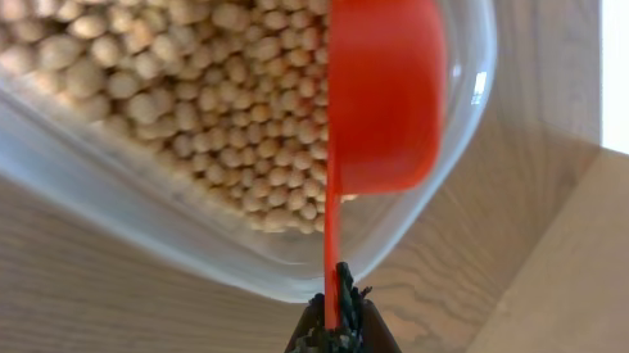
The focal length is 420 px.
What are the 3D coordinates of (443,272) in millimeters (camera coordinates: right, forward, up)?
(122, 388, -91)

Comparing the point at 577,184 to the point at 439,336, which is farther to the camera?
the point at 577,184

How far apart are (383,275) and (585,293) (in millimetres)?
323

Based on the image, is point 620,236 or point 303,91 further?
point 620,236

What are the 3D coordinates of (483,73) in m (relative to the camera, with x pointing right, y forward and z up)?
(0.121, 0.293, 0.073)

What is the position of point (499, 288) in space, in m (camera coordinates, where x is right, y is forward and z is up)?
(0.233, 0.510, -0.140)

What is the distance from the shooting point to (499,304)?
20.58 inches

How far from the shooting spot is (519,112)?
0.363 meters

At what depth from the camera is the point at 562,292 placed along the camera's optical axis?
0.494 m

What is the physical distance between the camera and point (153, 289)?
18.9 cm

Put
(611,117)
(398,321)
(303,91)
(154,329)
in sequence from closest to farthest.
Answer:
(303,91) < (154,329) < (398,321) < (611,117)

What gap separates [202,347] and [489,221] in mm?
308

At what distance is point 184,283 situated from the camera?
0.654 ft

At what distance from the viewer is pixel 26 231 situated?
0.477 ft

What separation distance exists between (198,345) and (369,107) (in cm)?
17.6

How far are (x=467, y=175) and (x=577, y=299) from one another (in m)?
0.273

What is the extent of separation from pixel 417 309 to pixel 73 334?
0.292 m

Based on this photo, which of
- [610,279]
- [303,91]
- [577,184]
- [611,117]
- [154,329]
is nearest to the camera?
[303,91]

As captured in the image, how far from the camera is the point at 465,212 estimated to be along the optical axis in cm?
37.0

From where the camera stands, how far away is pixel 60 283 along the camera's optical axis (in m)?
0.160

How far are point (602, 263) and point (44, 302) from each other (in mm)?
564

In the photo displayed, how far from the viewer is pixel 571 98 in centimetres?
42.9

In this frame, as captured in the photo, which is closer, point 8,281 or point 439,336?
point 8,281
